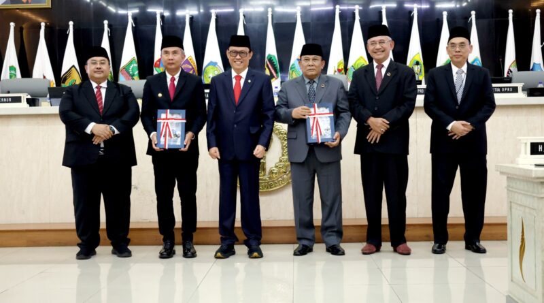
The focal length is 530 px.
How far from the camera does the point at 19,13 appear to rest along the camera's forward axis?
355 inches

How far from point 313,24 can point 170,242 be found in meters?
5.97

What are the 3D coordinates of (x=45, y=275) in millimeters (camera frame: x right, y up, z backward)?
(-1410, -769, -3307)

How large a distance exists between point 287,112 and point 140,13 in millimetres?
6026

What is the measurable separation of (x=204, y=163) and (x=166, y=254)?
1023 mm

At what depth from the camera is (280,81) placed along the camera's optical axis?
8.62m

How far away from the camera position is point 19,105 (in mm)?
4621

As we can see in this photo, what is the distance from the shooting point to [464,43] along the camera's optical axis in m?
3.75

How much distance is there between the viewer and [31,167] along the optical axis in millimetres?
4570

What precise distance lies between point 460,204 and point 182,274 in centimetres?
250

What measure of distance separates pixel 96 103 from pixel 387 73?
6.93 ft

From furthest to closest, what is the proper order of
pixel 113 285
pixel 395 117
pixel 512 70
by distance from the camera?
1. pixel 512 70
2. pixel 395 117
3. pixel 113 285

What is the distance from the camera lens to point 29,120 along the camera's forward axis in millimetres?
4562

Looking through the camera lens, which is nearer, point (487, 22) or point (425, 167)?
point (425, 167)

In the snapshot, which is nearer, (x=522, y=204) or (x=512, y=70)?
(x=522, y=204)

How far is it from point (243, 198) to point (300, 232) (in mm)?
494

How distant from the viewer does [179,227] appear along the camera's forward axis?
4344mm

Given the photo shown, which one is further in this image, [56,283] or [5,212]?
[5,212]

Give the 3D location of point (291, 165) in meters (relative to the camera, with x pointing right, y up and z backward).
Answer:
(0.14, -0.11, -3.95)

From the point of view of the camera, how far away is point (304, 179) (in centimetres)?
389

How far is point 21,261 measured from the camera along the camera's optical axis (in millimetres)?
3779

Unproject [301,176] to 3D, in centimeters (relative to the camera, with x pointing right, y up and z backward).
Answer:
(22, -18, -389)

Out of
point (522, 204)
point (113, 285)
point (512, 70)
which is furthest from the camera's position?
point (512, 70)
